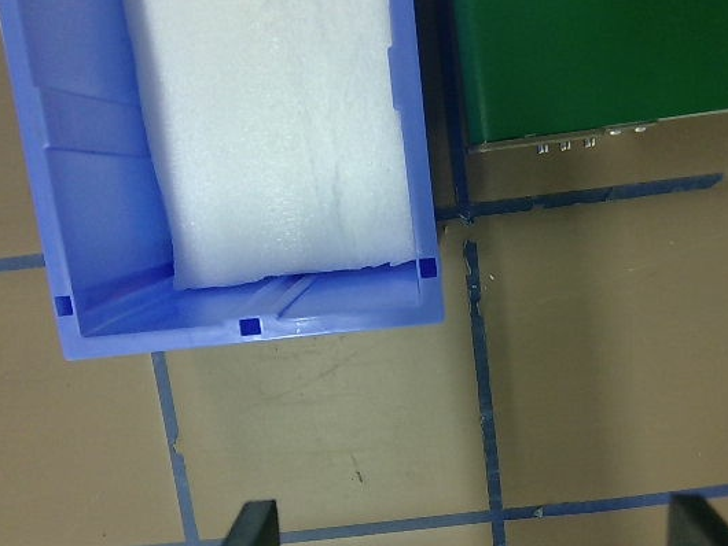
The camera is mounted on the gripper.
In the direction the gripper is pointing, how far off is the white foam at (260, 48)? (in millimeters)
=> 252 mm
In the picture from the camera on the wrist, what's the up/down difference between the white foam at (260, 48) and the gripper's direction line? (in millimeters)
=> up by 176 mm
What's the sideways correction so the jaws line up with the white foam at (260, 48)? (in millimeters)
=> left by 112 mm
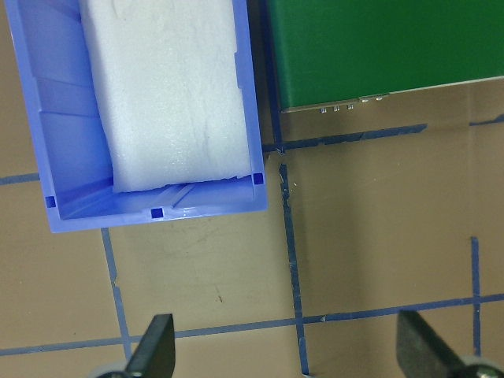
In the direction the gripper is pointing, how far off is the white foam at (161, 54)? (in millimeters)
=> 253 mm
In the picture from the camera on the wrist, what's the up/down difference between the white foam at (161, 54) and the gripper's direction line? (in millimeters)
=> up by 176 mm
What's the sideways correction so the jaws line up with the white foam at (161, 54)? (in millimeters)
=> left by 114 mm
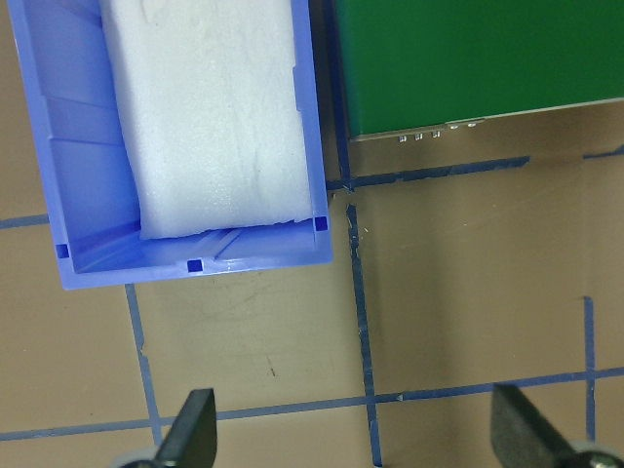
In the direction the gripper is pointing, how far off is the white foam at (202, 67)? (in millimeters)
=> 252 mm
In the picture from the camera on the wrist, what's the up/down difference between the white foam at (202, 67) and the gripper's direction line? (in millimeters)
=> up by 176 mm
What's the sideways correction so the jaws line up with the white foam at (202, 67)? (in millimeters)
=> left by 112 mm
